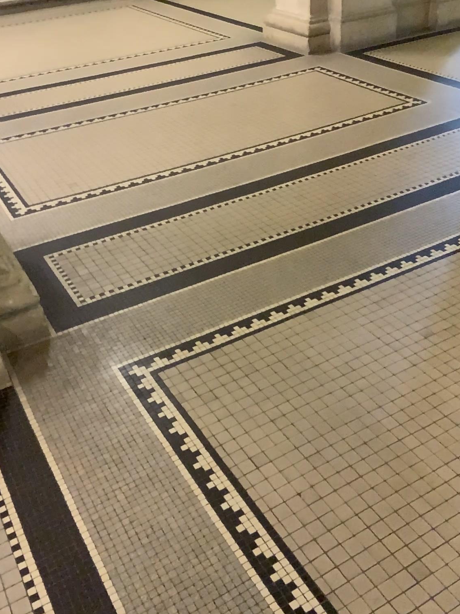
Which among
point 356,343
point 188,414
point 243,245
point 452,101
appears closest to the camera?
point 188,414

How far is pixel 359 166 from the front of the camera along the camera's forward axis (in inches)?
138

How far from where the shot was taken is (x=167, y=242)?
9.65 ft

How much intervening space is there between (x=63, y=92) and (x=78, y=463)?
3.70 metres

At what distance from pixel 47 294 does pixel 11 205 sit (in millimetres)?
943

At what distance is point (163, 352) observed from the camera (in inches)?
89.6

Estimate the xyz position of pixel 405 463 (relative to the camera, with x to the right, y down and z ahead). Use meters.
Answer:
(0.48, 0.43, 1.80)

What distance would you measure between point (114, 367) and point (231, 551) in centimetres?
82

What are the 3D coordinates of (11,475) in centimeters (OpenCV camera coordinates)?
(-61, 47, 186)

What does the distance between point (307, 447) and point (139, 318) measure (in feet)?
2.90

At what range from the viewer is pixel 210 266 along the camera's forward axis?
2738 millimetres

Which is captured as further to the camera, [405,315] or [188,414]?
[405,315]

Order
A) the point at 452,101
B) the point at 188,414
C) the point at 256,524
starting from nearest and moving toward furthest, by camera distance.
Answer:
the point at 256,524, the point at 188,414, the point at 452,101

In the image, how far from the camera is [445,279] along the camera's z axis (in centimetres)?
255

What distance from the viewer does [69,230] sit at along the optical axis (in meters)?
3.09

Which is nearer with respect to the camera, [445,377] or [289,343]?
[445,377]

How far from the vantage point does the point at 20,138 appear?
420 cm

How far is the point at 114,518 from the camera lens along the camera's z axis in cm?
171

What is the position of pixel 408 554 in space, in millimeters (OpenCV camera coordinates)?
(425, 588, 1569)

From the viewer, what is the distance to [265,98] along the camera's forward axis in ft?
15.0

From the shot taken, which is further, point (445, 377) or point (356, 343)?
point (356, 343)

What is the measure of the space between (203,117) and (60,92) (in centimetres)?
126

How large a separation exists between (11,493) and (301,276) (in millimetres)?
1368
